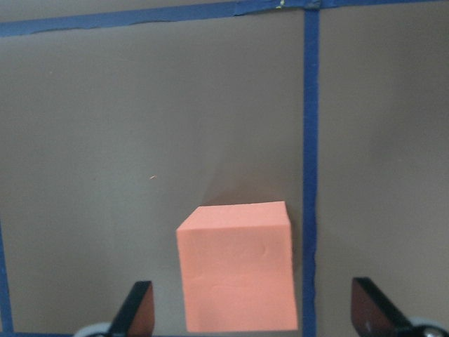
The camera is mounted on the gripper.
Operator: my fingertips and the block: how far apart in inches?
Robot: 0.8 inches
